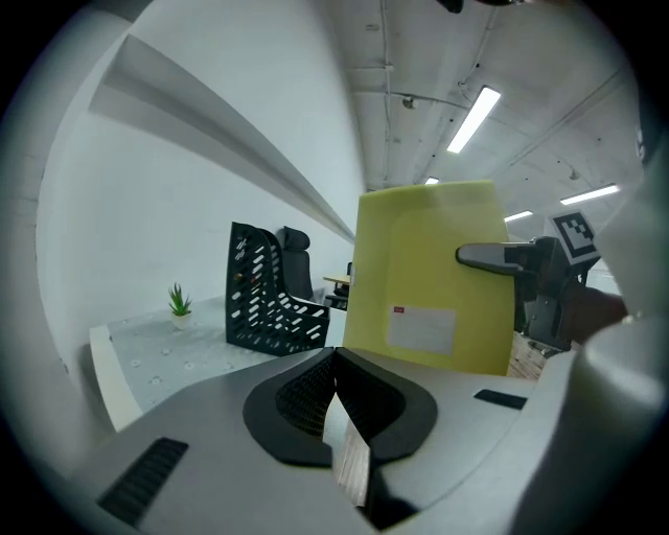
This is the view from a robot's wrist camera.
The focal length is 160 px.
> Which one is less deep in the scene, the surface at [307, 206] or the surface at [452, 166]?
The surface at [307, 206].
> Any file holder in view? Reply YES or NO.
YES.
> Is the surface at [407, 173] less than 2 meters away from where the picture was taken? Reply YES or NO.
NO.
